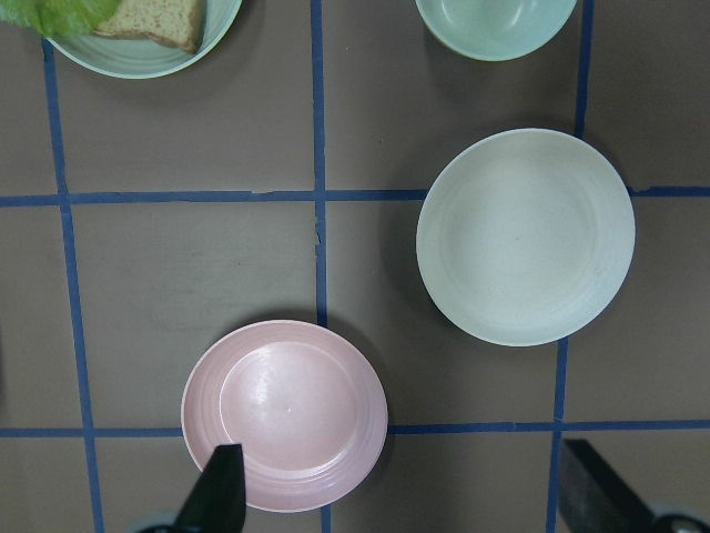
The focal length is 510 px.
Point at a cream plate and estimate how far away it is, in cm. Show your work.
Position in the image: (526, 232)
Opposite edges: (417, 237), (634, 237)
Size in the image = 634 − 417 = 217 px
Physical size ≈ 20.0 cm
Distance = focal length × physical size / size in the image = 510 × 20.0 / 217 = 47.0 cm
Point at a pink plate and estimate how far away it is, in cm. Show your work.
Position in the image: (282, 388)
Opposite edges: (205, 353), (366, 474)
Size in the image = √((366 − 205)² + (474 − 353)²) = 201 px
Physical size ≈ 20.5 cm
Distance = focal length × physical size / size in the image = 510 × 20.5 / 201 = 52.0 cm
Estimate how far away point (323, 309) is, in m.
0.515
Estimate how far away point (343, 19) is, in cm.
46.4
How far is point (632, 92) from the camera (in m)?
0.477
